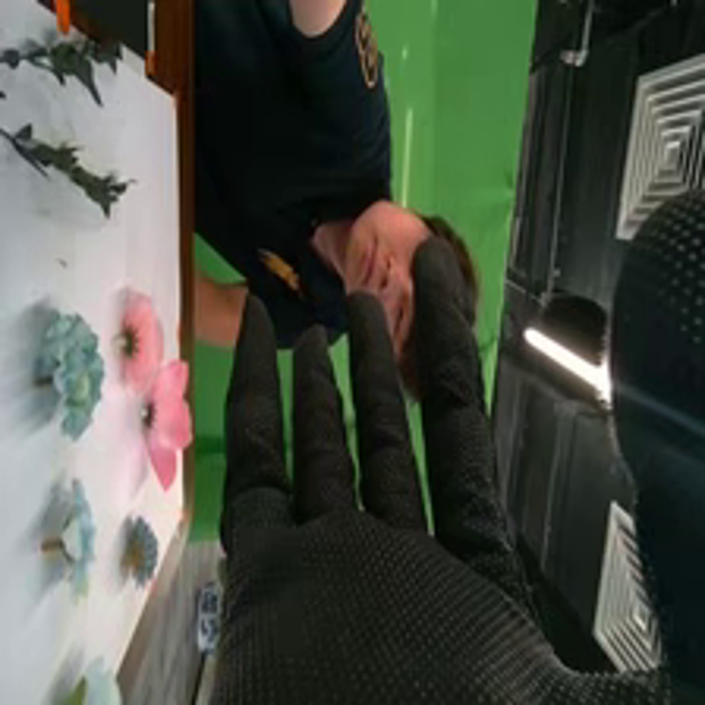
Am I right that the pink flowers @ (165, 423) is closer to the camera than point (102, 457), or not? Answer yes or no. No.
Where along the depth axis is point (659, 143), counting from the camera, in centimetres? About 180.7 cm.
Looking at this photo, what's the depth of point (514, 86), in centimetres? About 145.2 cm.
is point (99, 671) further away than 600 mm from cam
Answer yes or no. No.
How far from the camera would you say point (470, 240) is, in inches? About 58.8 in.
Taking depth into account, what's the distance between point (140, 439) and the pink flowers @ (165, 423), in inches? About 1.0 in.
